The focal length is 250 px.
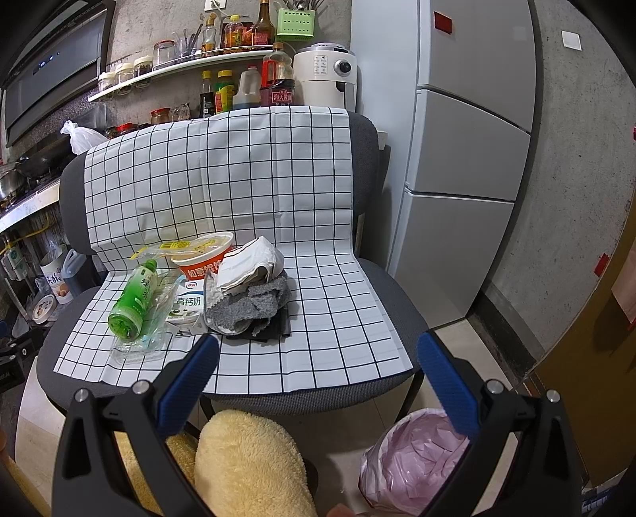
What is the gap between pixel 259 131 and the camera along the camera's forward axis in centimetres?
46.6

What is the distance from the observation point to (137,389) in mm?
59

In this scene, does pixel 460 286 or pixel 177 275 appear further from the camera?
pixel 460 286

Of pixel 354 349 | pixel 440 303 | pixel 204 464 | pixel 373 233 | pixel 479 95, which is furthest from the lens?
pixel 440 303

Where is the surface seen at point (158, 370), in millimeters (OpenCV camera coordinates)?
(-243, 156, 292)

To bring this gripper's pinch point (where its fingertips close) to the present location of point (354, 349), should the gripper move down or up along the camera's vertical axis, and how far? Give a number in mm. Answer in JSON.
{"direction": "down", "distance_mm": 90}

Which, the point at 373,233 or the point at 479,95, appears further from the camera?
the point at 373,233

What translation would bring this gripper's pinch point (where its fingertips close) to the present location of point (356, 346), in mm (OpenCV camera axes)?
(61, 87, 238)

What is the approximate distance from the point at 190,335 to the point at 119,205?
370mm

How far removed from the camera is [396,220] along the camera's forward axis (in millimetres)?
640

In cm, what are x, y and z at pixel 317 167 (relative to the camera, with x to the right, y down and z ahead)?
(-0.1, -22.5, 51.5)

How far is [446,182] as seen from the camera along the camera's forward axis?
54.4 cm

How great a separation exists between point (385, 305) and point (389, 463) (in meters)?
0.38

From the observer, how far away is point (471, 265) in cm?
77.3

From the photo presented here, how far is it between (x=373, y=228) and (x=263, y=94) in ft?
1.83

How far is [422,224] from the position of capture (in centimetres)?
60.7

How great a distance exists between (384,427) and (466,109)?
0.93 metres

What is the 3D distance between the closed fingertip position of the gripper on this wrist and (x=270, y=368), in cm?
23.7

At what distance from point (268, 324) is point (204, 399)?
0.552 feet

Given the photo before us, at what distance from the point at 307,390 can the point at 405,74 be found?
28.10 inches

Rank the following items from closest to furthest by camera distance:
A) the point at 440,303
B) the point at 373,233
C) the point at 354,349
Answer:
1. the point at 354,349
2. the point at 373,233
3. the point at 440,303

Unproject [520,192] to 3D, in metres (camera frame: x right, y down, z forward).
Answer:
(0.797, -0.299, 0.681)

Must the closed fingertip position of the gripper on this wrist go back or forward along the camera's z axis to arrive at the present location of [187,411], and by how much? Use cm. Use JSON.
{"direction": "back", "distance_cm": 5.9}

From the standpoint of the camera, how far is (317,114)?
1.576ft

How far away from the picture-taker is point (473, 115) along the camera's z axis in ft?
1.43

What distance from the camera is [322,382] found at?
314 millimetres

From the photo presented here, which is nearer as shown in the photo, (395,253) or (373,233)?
(395,253)
